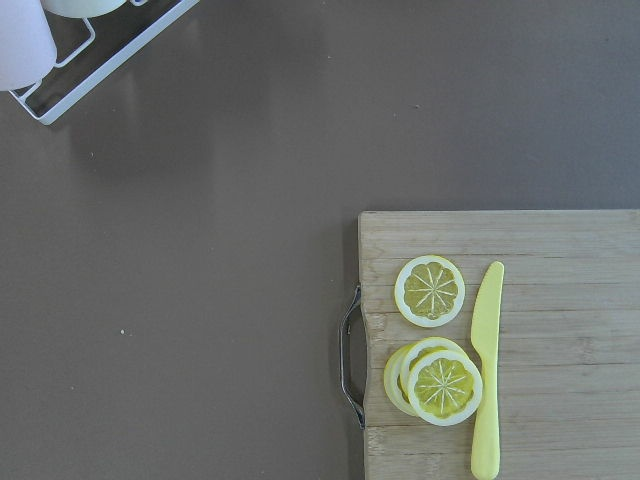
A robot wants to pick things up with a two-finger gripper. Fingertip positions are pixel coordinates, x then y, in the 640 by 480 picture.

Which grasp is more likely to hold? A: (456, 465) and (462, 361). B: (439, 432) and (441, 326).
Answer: B

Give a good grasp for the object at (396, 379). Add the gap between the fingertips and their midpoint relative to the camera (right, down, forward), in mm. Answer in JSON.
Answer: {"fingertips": [[417, 327], [452, 431]], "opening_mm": 85, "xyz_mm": [91, 109, 371]}

